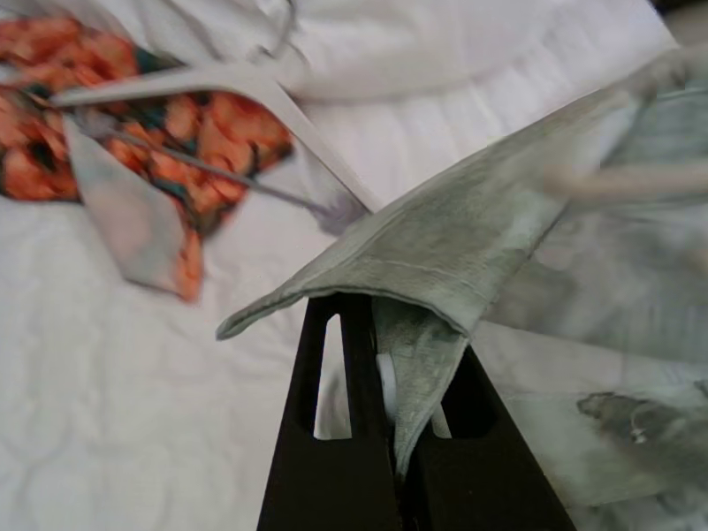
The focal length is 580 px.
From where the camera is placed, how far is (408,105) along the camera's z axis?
2.582 feet

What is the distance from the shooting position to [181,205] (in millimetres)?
638

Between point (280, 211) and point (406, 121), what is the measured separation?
0.718 ft

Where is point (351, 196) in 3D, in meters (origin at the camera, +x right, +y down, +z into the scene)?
(-0.005, -0.081, 0.693)

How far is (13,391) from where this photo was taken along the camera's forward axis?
534mm

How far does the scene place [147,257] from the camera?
2.012 ft

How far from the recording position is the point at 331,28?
700 mm

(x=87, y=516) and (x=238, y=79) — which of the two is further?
(x=238, y=79)

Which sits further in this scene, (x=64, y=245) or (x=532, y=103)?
(x=532, y=103)

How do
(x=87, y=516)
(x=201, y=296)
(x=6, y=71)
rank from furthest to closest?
1. (x=6, y=71)
2. (x=201, y=296)
3. (x=87, y=516)

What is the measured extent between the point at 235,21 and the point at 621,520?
26.10 inches

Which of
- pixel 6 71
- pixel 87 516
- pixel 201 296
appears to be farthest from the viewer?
pixel 6 71

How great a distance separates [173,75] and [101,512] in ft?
1.64

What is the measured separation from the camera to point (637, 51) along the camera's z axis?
88.9cm

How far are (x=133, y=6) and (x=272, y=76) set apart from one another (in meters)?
0.21

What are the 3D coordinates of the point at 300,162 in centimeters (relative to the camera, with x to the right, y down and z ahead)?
(-6.9, -12.9, 72.4)

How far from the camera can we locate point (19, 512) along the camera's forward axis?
0.47 m

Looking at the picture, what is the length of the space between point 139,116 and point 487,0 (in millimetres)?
453

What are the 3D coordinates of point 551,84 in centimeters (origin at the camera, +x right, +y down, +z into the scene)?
(27.2, -25.0, 82.4)

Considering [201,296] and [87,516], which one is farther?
[201,296]

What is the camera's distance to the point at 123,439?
0.51 metres

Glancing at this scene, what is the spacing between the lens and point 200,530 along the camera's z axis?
0.47 metres

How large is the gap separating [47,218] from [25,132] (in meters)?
0.10
